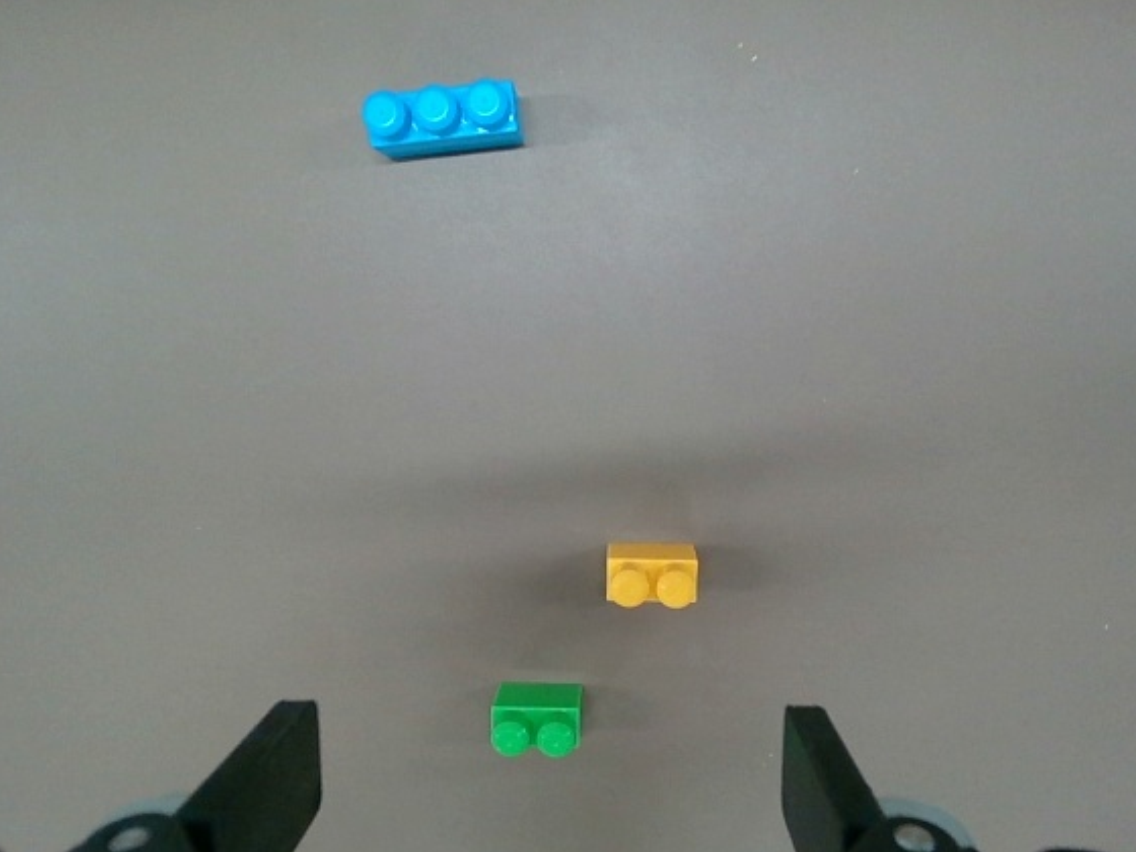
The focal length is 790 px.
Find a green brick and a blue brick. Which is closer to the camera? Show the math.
Green brick: pixel (532, 715), depth: about 56.2 cm
Blue brick: pixel (439, 120), depth: about 49.2 cm
Depths: 49.2 < 56.2
Closer: blue brick
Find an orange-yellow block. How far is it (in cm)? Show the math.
Location: (646, 573)
Endpoints: (607, 576), (696, 576)
Apparent size = 696 - 607 = 89 px
Real size: about 6.0 cm
Distance from the camera = focal length * real size / apparent size = 790 * 6.0 / 89 = 53.3 cm
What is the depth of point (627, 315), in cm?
54.6
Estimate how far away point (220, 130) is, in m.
0.528
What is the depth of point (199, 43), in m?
0.518
